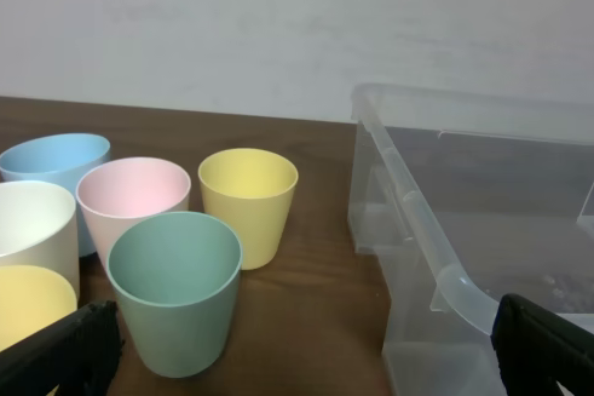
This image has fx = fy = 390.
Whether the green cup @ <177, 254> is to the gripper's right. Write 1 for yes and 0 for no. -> 0
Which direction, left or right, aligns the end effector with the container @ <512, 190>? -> Hmm, right.
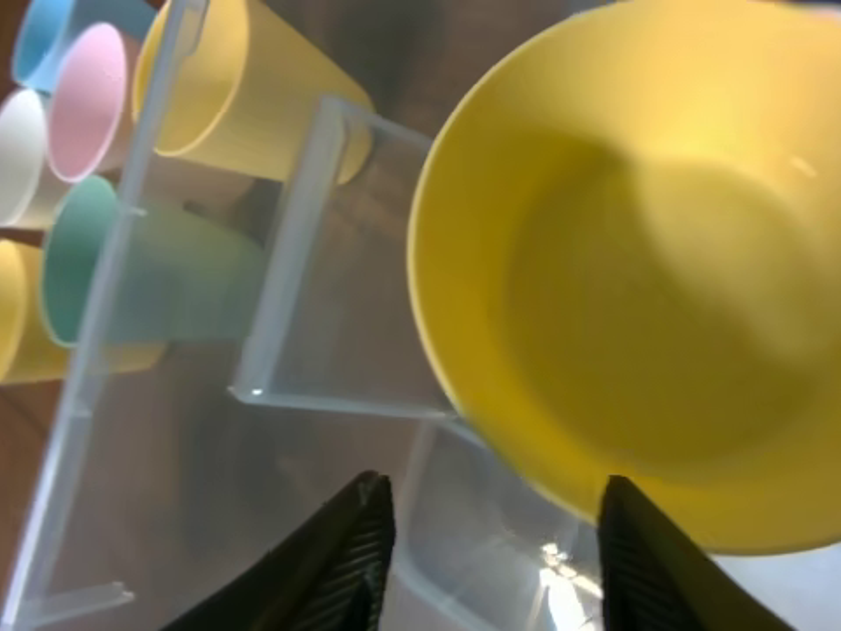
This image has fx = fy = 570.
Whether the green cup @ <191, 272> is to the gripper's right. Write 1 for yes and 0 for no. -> 0
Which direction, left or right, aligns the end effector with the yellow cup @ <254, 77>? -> Hmm, left.
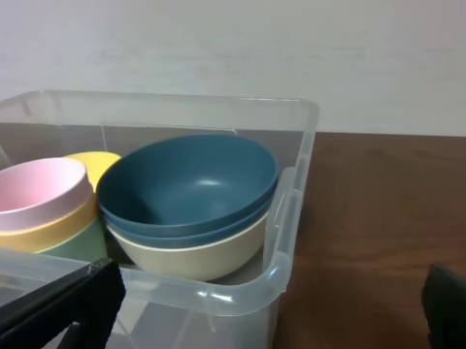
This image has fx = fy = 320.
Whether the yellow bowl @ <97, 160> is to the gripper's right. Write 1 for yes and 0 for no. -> 0
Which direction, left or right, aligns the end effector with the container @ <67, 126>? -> Hmm, left.
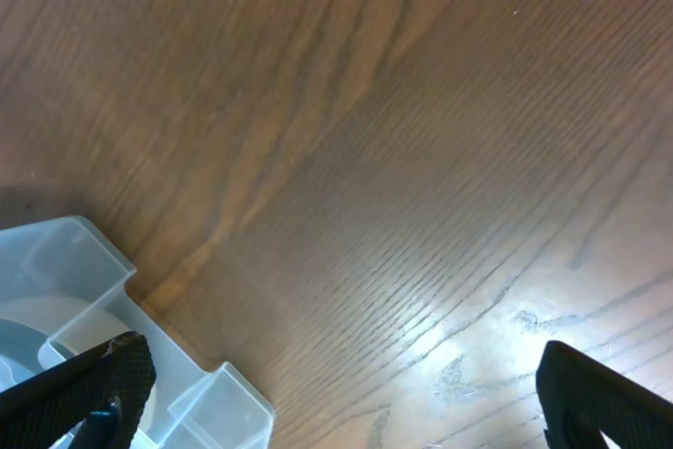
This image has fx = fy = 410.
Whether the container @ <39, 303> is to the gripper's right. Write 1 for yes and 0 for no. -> 0
